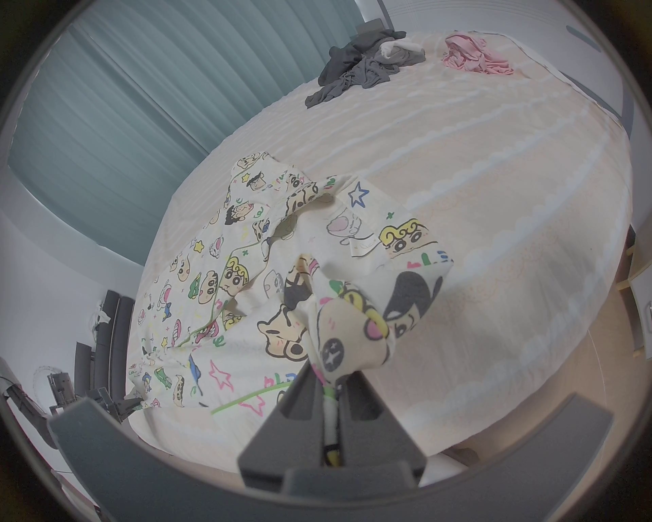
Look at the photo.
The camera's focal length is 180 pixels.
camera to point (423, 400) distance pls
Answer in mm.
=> 87 mm
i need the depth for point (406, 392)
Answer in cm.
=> 9 cm
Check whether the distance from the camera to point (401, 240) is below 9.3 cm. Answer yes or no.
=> no
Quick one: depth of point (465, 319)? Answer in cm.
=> 10 cm
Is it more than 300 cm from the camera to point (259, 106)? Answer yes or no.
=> no
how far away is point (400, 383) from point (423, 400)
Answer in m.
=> 0.02 m
